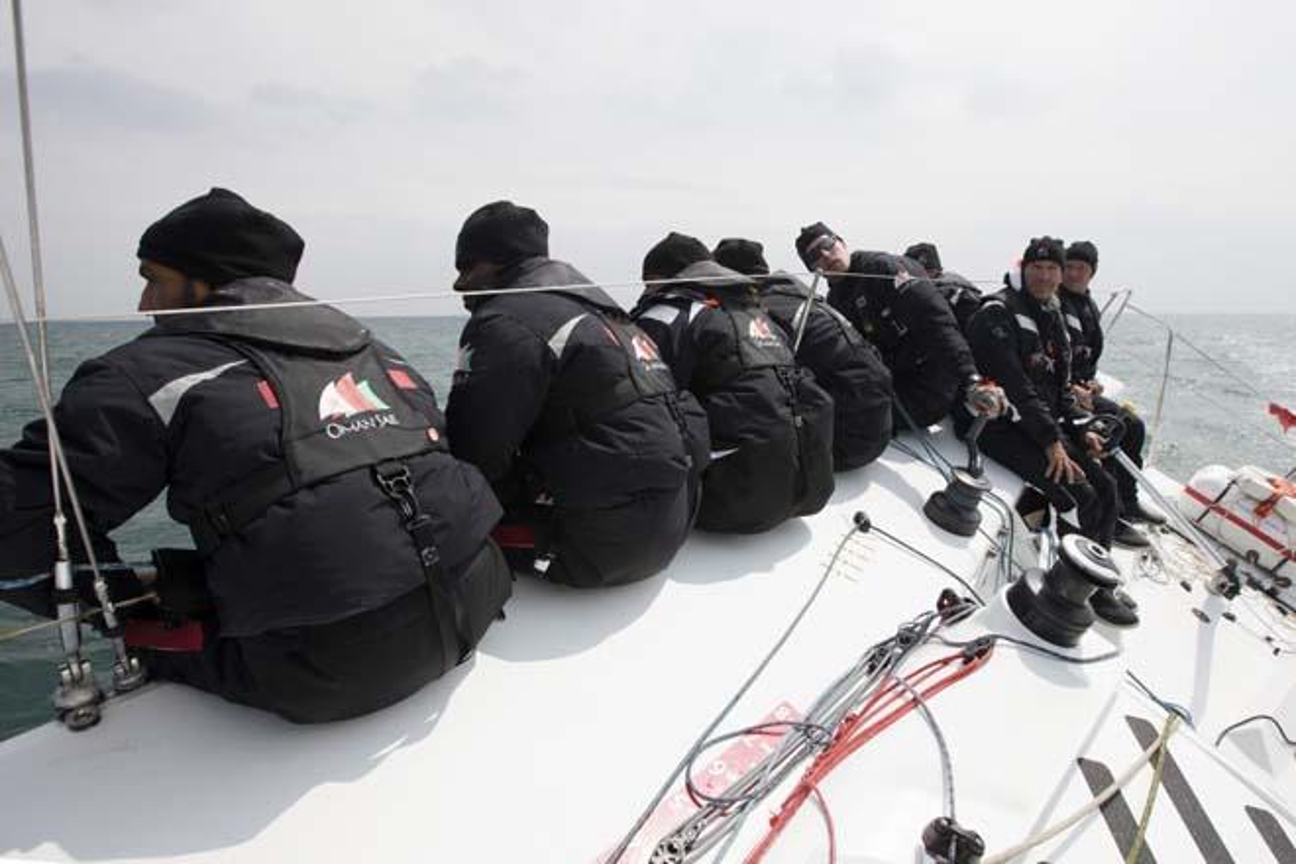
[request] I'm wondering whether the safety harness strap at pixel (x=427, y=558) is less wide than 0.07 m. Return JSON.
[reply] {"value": true}
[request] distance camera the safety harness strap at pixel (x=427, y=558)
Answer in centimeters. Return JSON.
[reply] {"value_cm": 105.6}
